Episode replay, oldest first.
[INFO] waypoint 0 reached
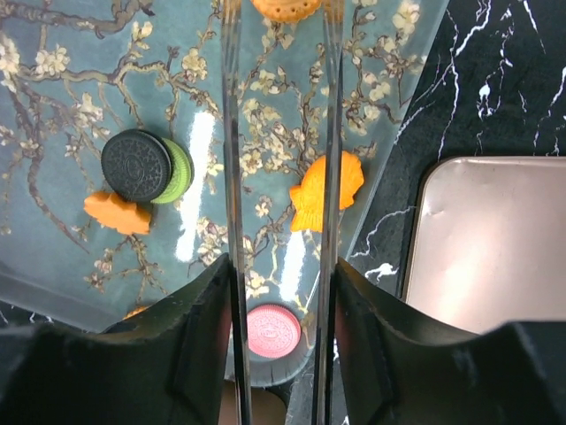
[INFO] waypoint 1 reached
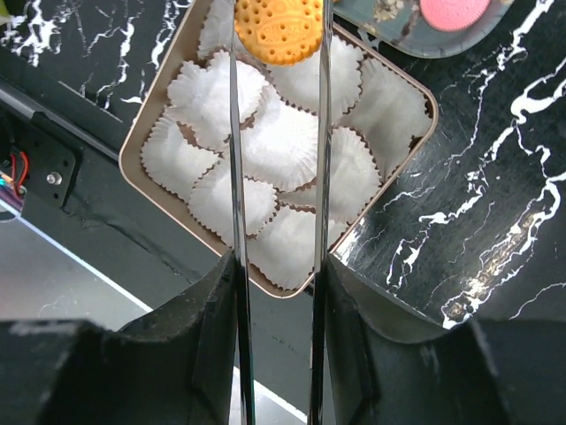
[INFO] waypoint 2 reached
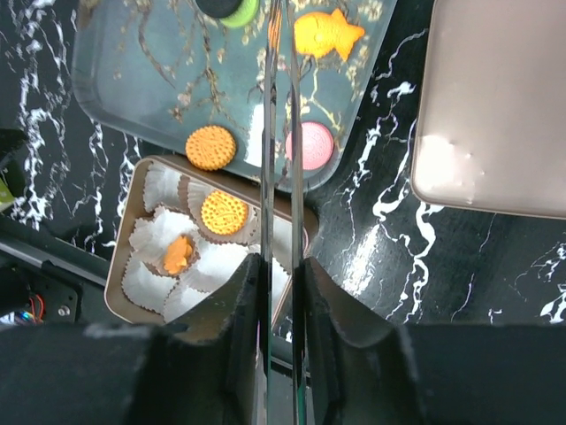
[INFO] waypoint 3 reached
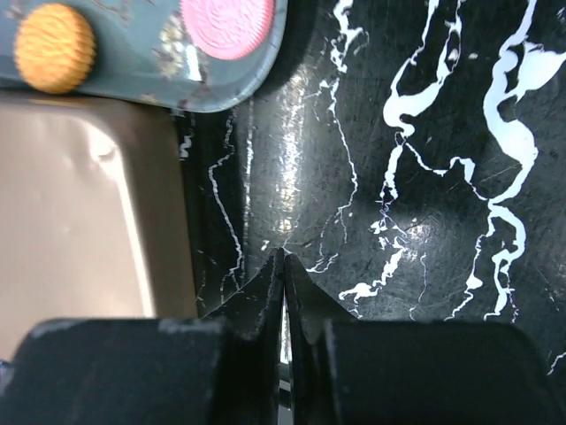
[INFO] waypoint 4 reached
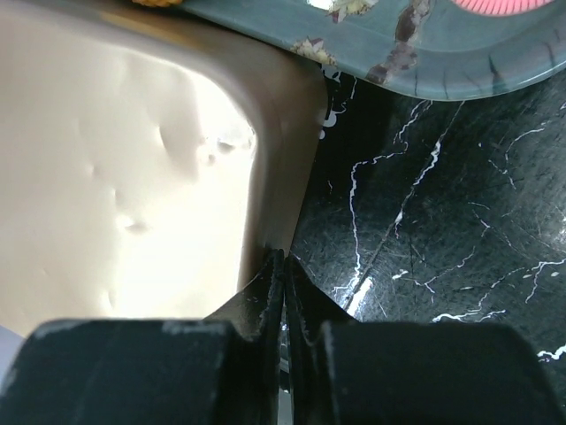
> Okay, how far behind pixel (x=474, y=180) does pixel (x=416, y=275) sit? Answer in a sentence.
Relative to the camera, pixel (x=416, y=275) is deeper than pixel (x=474, y=180) by 0.029 m.
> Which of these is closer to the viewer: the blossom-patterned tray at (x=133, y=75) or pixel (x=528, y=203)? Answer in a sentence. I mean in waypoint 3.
Out of the blossom-patterned tray at (x=133, y=75) and pixel (x=528, y=203), closest to the camera is pixel (x=528, y=203).
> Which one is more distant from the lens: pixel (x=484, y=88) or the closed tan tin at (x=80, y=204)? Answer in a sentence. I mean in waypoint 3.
Of pixel (x=484, y=88) and the closed tan tin at (x=80, y=204), the one with the larger depth is the closed tan tin at (x=80, y=204).
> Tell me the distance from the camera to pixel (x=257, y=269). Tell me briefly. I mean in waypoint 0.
The z-distance from the camera to pixel (x=257, y=269) is 0.256 m.
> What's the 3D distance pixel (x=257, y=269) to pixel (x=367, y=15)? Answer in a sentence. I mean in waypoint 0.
Pixel (x=367, y=15) lies at a distance from pixel (x=257, y=269) of about 0.179 m.
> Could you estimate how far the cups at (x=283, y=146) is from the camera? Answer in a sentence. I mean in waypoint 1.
Relative to the camera, the cups at (x=283, y=146) sit at a depth of 0.278 m.
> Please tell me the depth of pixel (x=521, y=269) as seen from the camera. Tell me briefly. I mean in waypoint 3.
The range from the camera to pixel (x=521, y=269) is 0.160 m.
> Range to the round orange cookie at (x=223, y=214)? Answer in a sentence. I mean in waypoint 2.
The depth of the round orange cookie at (x=223, y=214) is 0.360 m.
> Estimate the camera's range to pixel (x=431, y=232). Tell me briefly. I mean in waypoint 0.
Pixel (x=431, y=232) appears at a camera distance of 0.236 m.
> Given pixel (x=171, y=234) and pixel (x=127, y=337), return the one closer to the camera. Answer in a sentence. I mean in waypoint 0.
When pixel (x=171, y=234) and pixel (x=127, y=337) are compared by distance to the camera, the closer is pixel (x=127, y=337).
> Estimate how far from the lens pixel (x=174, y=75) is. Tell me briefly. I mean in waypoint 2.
Measured from the camera, pixel (x=174, y=75) is 0.356 m away.
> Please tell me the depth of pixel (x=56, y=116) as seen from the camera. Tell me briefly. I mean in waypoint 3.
Looking through the camera, pixel (x=56, y=116) is about 0.152 m away.
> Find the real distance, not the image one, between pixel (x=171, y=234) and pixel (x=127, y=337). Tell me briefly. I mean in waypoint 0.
The estimated distance from pixel (x=127, y=337) to pixel (x=171, y=234) is 0.204 m.
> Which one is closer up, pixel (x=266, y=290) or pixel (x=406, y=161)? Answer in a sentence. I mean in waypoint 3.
Looking at pixel (x=266, y=290) and pixel (x=406, y=161), what sits nearer the lens is pixel (x=266, y=290).
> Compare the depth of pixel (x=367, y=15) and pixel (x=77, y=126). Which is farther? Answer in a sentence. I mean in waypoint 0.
Between pixel (x=77, y=126) and pixel (x=367, y=15), the one that lies farther from the camera is pixel (x=77, y=126).
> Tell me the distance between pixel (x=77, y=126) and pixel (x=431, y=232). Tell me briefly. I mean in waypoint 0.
Straight-line distance, pixel (x=77, y=126) to pixel (x=431, y=232): 0.255 m.
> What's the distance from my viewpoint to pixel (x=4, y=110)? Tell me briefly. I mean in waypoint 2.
Measured from the camera, pixel (x=4, y=110) is 0.431 m away.
